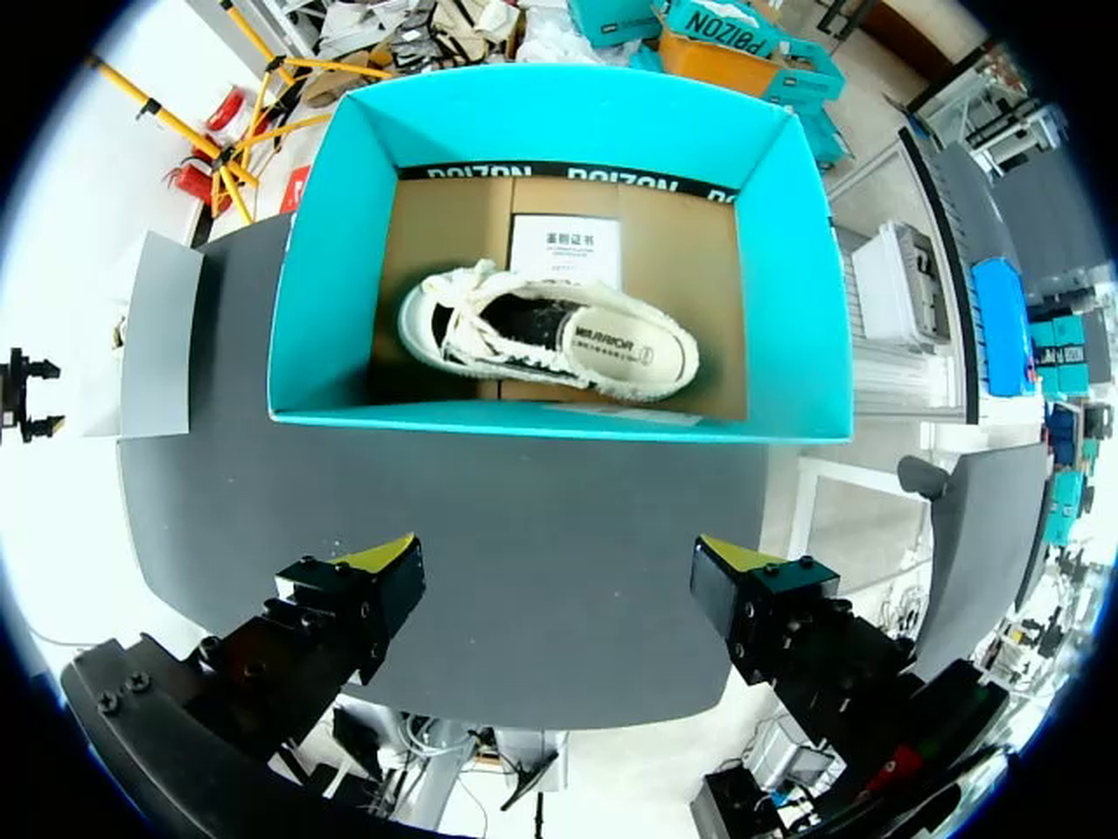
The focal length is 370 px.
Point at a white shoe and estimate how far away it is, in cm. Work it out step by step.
Position in the image: (479, 322)
Endpoints: (542, 381), (557, 279)
Span in pixels = sqrt((557 - 542)^2 + (381 - 279)^2) = 103 px
Real span ≈ 7.8 cm
Depth = focal length * real span / span in pixels = 370 * 7.8 / 103 = 28.0 cm
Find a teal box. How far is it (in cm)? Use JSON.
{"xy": [402, 126], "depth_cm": 25.0}
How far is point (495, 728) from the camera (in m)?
0.377
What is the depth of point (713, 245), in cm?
34.2
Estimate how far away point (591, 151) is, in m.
0.292
